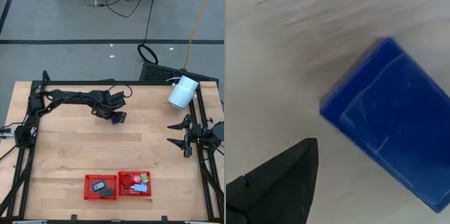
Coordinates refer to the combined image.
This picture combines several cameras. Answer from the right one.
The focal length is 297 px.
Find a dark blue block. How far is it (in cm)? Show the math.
Location: (402, 133)
Edges: (375, 161), (442, 90)
Apparent span = √((442 - 375)² + (161 - 90)²) = 98 px
Real span ≈ 3.2 cm
Distance = focal length × real span / apparent span = 297 × 3.2 / 98 = 9.7 cm
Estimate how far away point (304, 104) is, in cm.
10.4
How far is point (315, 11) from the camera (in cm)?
9.7
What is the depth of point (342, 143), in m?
0.11
